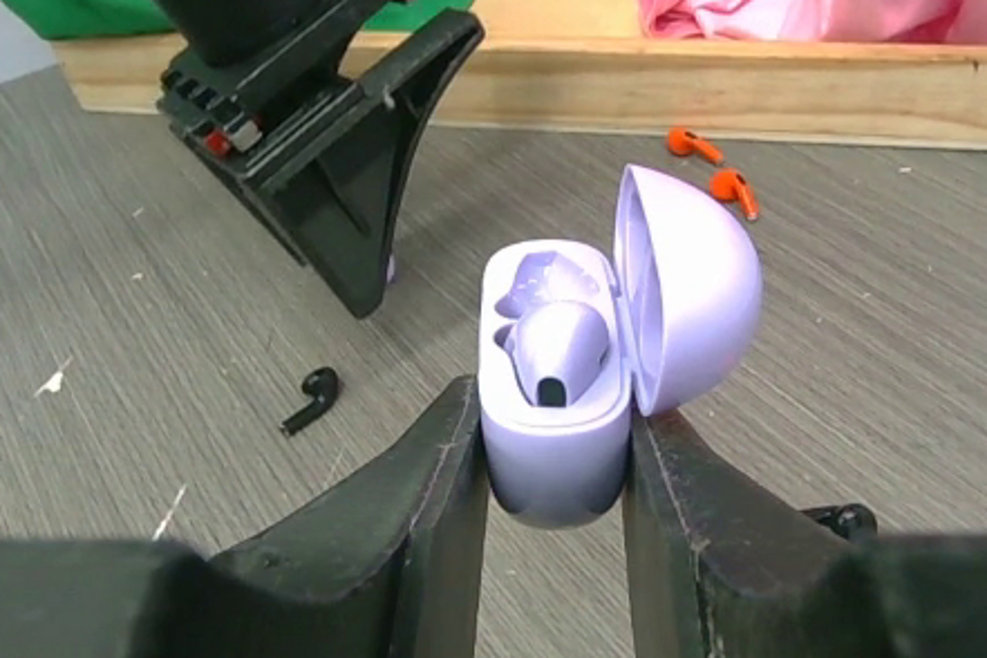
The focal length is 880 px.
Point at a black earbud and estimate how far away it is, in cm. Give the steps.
Position in the image: (323, 383)
Endpoints: (282, 429), (337, 374)
Size in pixels = √((337 − 282)² + (429 − 374)²) = 78 px
Physical size ≈ 3.1 cm
Distance from the camera = focal length × physical size / size in pixels = 880 × 3.1 / 78 = 35.0 cm
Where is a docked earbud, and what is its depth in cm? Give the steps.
Position in the image: (558, 345)
Endpoints: (516, 369), (608, 335)
Size in pixels = √((608 − 516)² + (369 − 335)²) = 98 px
Physical size ≈ 1.4 cm
Distance from the camera = focal length × physical size / size in pixels = 880 × 1.4 / 98 = 12.6 cm
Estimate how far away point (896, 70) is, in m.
0.433
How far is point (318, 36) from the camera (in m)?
0.295
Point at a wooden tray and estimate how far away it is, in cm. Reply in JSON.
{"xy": [567, 61], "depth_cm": 46.4}
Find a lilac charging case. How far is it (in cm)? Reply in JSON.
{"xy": [677, 301], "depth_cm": 10.7}
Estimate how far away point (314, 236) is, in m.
0.316
